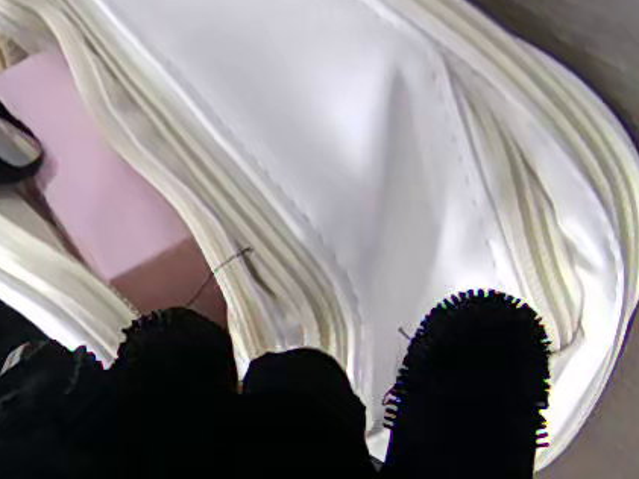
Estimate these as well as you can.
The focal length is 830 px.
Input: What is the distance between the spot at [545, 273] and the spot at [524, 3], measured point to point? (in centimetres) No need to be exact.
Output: It's about 6cm.
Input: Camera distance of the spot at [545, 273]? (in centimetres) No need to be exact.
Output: I'd estimate 19cm.
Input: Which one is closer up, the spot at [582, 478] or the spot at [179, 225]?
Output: The spot at [179, 225] is closer to the camera.
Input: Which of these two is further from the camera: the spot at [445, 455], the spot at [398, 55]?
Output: The spot at [398, 55] is deeper.
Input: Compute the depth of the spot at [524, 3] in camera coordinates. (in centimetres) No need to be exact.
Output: It's about 21cm away.
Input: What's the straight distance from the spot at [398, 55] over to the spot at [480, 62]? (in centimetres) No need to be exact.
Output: Straight line: 2cm.
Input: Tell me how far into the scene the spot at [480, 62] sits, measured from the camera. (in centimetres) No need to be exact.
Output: About 20cm from the camera.
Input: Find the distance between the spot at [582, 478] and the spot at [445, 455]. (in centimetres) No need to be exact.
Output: Estimated: 15cm.
